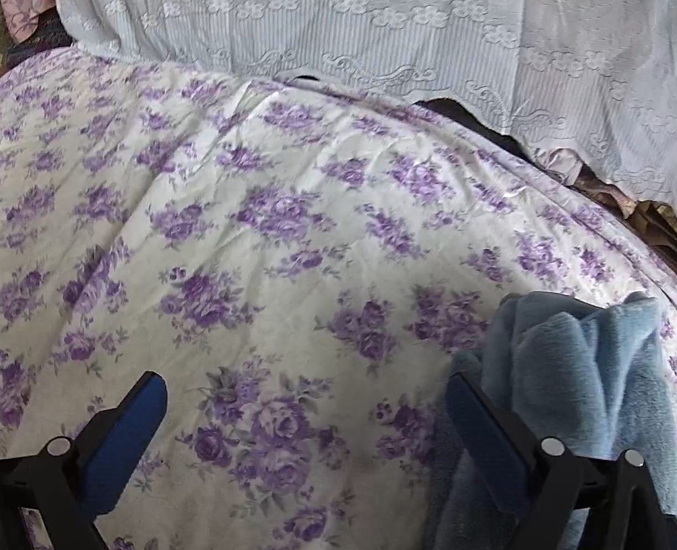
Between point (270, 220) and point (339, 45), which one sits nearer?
point (270, 220)

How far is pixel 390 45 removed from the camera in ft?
1.40

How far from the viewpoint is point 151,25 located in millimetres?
443

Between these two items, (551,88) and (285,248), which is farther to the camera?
(551,88)

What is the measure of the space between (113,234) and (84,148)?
17.4 centimetres

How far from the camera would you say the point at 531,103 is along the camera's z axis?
1.376 ft

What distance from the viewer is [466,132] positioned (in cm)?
40.7

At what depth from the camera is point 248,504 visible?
124 mm

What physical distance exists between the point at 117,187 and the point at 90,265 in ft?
0.30

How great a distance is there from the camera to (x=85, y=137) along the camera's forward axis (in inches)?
11.63

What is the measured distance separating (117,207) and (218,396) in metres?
0.18

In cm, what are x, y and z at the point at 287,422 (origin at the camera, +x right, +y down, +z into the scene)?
(-2.4, 7.4, 15.7)

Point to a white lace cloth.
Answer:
(393, 1)

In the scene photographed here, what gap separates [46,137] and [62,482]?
1.501ft

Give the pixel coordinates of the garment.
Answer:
(586, 376)

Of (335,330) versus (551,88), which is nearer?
(335,330)

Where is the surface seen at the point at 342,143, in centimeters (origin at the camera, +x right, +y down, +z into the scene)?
(0.6, -13.8, 33.9)

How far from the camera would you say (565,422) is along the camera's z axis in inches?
4.07

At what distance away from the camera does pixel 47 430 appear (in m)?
0.11
